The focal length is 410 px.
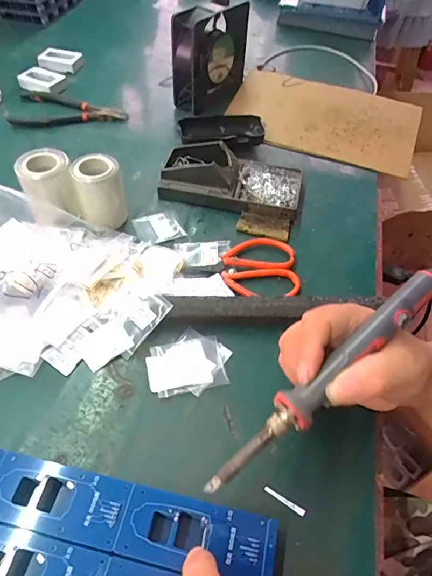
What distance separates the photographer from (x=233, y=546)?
25.2 cm

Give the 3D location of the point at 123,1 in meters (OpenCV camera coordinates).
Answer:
(-0.188, -0.580, 0.829)

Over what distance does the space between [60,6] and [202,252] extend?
2.302 feet

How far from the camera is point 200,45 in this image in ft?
1.762

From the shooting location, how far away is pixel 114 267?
391 mm

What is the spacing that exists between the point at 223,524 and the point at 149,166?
0.401 m

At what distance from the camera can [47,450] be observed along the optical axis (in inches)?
11.72

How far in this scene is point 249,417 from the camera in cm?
31.9

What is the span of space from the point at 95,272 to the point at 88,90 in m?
0.378

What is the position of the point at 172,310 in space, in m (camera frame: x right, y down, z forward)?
(-0.038, 0.020, 0.358)

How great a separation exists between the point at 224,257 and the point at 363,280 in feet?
0.462

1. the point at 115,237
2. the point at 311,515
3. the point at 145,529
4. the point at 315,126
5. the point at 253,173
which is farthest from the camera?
the point at 315,126

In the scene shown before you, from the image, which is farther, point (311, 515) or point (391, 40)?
point (391, 40)

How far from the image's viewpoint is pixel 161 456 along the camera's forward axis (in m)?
0.301

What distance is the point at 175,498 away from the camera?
267 millimetres

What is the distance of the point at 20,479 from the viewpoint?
0.882ft

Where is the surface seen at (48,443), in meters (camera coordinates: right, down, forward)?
(-0.123, 0.114, 0.301)

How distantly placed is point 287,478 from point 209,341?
125 millimetres

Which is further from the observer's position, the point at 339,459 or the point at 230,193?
the point at 230,193

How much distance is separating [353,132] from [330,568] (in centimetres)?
50.3

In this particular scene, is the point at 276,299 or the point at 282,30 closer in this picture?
the point at 276,299

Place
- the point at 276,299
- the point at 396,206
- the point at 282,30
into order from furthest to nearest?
the point at 396,206 > the point at 282,30 > the point at 276,299

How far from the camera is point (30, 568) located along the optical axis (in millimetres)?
242
